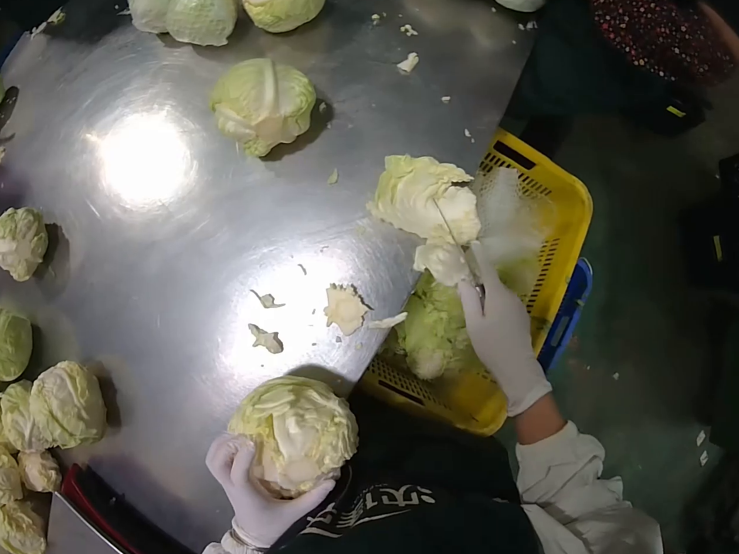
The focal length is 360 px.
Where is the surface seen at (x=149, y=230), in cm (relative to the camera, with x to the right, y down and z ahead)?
(-32.4, -6.8, 46.0)

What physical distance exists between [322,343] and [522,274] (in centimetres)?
56.8

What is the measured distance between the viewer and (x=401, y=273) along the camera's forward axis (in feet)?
1.490

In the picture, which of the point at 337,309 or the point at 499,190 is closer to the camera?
the point at 337,309

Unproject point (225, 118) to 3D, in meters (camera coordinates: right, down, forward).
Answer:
(-0.175, -0.195, 0.386)

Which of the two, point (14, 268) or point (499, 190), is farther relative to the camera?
point (499, 190)

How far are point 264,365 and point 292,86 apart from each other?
0.355 m

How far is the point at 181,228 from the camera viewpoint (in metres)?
0.460

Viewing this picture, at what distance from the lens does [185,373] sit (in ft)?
1.503

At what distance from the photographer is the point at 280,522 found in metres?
0.306

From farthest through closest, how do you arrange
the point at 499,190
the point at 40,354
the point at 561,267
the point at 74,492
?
1. the point at 499,190
2. the point at 561,267
3. the point at 40,354
4. the point at 74,492

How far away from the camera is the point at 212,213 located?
458 mm

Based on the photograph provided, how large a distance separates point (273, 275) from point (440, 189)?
242mm

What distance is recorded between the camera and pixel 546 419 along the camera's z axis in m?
0.314

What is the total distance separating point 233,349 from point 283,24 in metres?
0.503

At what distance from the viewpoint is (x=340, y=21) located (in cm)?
50.9

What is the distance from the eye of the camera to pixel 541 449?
309 mm

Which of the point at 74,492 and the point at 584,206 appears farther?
the point at 584,206

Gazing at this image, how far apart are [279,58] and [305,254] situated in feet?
1.111

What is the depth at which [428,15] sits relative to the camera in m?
0.506

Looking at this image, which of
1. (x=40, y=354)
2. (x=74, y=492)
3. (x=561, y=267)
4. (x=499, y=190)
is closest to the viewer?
(x=74, y=492)

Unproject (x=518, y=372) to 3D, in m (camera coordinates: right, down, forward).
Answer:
(0.146, 0.094, 0.325)

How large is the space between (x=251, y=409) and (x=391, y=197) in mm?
294
